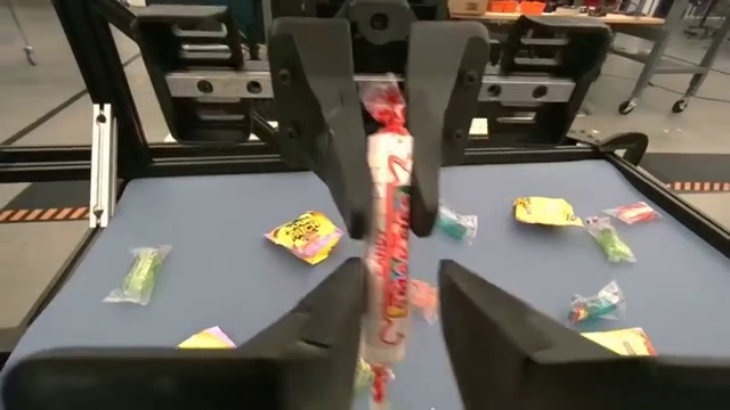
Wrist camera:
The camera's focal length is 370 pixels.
> Could you tell me how far apart the point at (132, 199) and the point at (146, 238) really are?
Around 8.8 cm
> Could you tell me how far apart the point at (272, 33) and the point at (6, 190) really are?
Around 253.4 cm
> Could you tell me how far apart the point at (288, 128) and the point at (507, 318) really are?
Around 11.0 cm
> the depth at the point at (440, 70)?
Around 12.6 cm
> What's the camera depth reading for the point at (507, 318)?
Around 6.9 cm
> Distance of the point at (132, 199) from the lens?
Around 46.5 cm
> what depth is the point at (288, 128) at
Around 14.7 cm
> Which one is deeper in the image, the point at (146, 238) or the point at (272, 33)?
The point at (146, 238)
